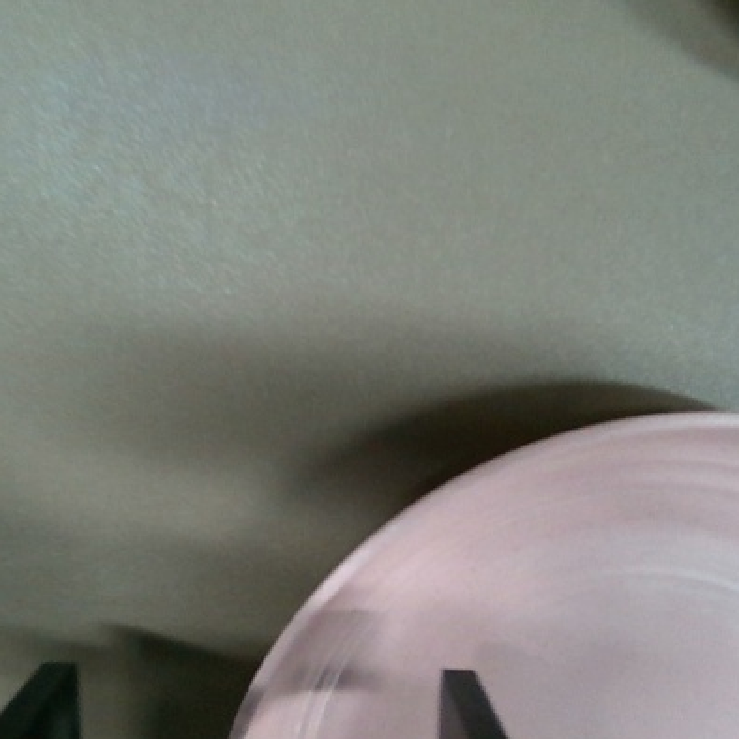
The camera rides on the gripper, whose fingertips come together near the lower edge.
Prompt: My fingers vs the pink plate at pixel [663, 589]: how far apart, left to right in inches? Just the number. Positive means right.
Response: +3.7

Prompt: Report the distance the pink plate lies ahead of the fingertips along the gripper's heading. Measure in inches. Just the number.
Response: 0.3

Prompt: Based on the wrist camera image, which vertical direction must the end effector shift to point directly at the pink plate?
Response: up

